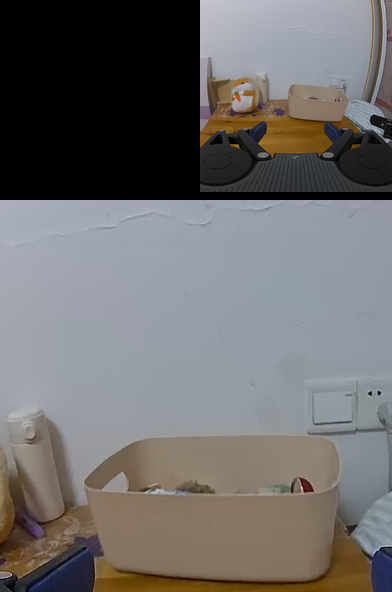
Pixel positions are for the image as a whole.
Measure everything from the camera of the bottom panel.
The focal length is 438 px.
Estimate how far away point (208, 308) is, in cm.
63.7
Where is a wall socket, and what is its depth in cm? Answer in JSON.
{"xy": [372, 402], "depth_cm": 70.7}
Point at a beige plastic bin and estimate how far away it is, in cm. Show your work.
Location: (217, 524)
Edges: (90, 509), (336, 509)
Size in pixels = 336 - 90 = 246 px
Real size ≈ 27.0 cm
Depth = focal length · real size / size in pixels = 438 · 27.0 / 246 = 48.1 cm
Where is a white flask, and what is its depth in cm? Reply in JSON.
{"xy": [35, 463], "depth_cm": 61.3}
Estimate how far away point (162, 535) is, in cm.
46.0
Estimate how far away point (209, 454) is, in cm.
63.1
